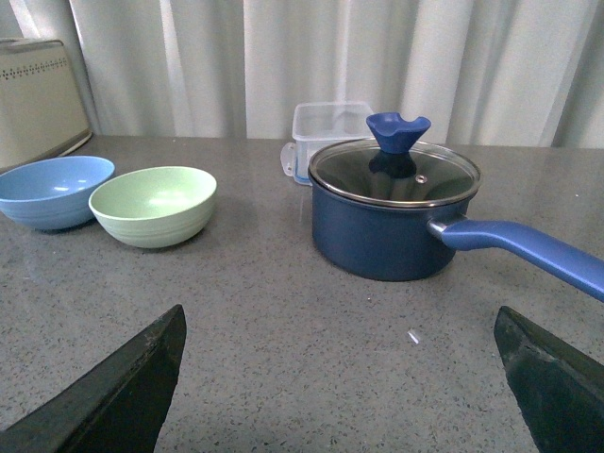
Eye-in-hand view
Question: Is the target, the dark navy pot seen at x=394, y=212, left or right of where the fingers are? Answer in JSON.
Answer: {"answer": "right"}

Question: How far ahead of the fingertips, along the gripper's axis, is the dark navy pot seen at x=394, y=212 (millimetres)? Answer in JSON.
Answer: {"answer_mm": 211}

